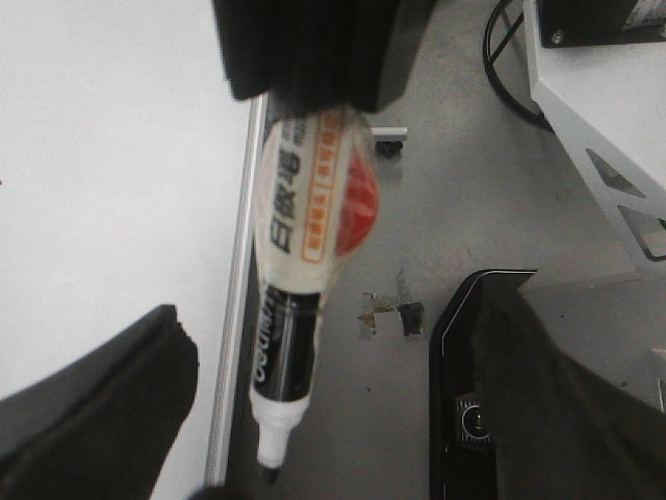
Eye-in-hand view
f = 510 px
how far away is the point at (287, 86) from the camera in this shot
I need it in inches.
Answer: About 3.7 inches.
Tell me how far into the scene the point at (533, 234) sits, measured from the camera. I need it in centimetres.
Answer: About 110.2 centimetres.
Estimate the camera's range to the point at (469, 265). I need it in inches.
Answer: About 43.0 inches.
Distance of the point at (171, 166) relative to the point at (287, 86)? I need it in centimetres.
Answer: About 30.8 centimetres.
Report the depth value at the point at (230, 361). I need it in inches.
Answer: About 15.5 inches.
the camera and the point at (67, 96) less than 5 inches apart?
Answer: No.
